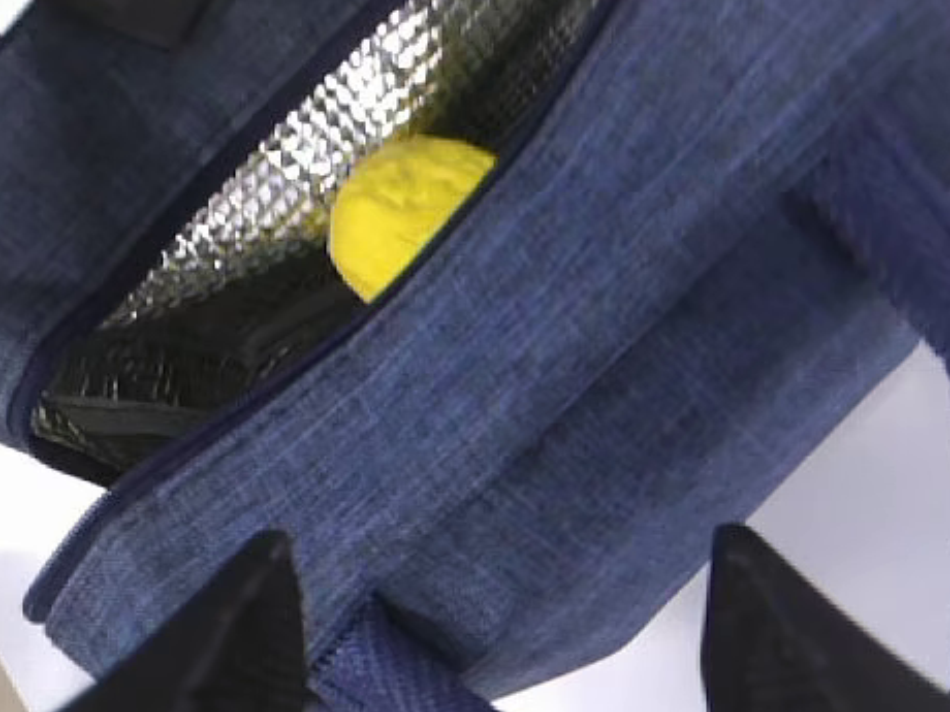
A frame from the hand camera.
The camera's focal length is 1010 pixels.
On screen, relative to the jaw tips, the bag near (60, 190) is higher.
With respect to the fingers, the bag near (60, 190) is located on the left.
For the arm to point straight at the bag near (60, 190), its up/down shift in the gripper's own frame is 0.02 m up.
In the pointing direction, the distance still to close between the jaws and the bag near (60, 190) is 0.11 m.
